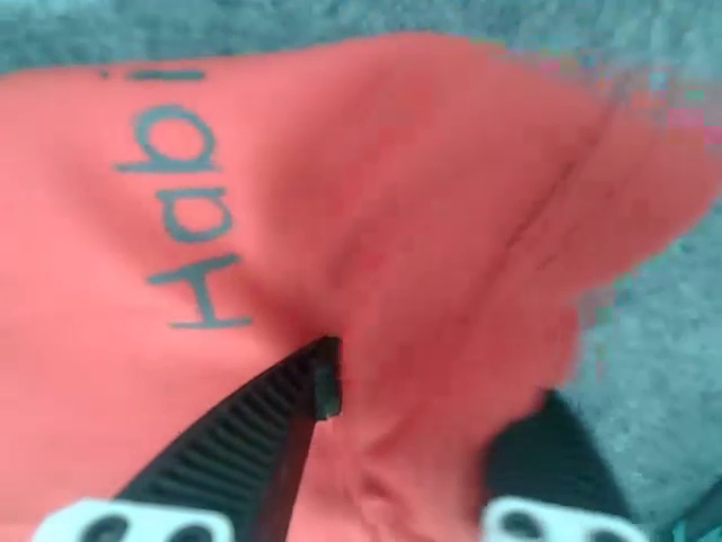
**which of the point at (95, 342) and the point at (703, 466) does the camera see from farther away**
point at (703, 466)

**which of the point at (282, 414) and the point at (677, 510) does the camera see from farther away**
point at (677, 510)

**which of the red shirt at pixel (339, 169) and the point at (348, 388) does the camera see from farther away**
point at (348, 388)

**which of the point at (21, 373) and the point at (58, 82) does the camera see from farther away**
point at (21, 373)

